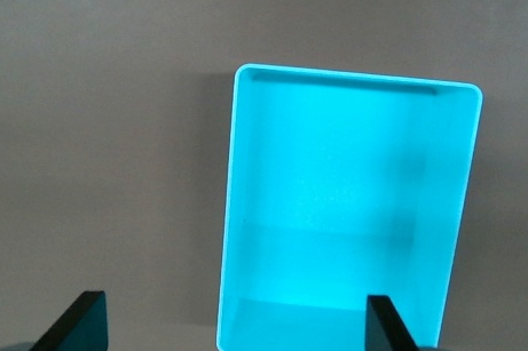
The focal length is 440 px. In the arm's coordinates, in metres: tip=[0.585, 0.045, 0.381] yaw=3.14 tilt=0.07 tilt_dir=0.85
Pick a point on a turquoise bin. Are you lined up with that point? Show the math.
Turquoise bin: at (349, 164)
Spot straight below the gripper: (271, 139)
Offset right in the image ≈ 0.095 m
Offset up in the image ≈ -0.031 m
Image right, in the arm's axes = (cos(yaw), sin(yaw)) = (cos(3.14), sin(3.14)) = (-1.000, 0.002)
Image up, in the arm's axes = (-sin(yaw), cos(yaw)) = (-0.002, -1.000)
Move = offset right × image right + offset up × image up = 0.095 × (-1.000, 0.002) + (-0.031) × (-0.002, -1.000) = (-0.095, 0.031) m
Target = tip + move = (0.585, 0.045) + (-0.095, 0.031) = (0.490, 0.076) m
Length of the move = √((-0.095)² + 0.031²) = 0.100 m
Lined up (within 0.02 m)? 0.100 ≥ 0.02, so no
